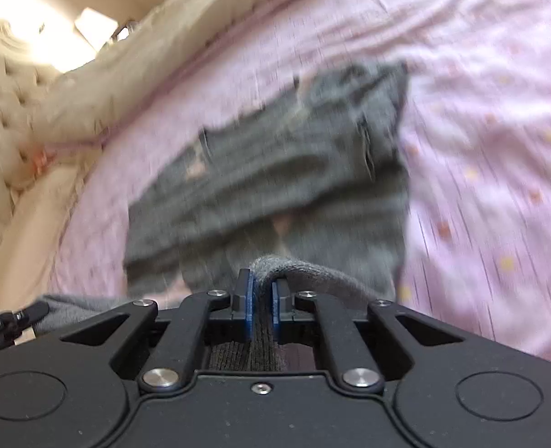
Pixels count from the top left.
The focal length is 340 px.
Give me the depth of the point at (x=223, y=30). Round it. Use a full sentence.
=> Seen from the camera, the point at (x=223, y=30) lies at a depth of 0.75 m.
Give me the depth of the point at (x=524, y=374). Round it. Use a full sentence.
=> Seen from the camera, the point at (x=524, y=374) lies at a depth of 0.05 m.
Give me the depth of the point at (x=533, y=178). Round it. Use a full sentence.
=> Seen from the camera, the point at (x=533, y=178) lies at a depth of 0.21 m.
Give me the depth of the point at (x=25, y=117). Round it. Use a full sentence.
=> Seen from the camera, the point at (x=25, y=117) lies at a depth of 1.17 m.
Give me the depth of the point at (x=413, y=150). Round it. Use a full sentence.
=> Seen from the camera, the point at (x=413, y=150) lies at a depth of 0.30 m.
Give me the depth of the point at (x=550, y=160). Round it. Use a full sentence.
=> Seen from the camera, the point at (x=550, y=160) lies at a depth of 0.20 m.
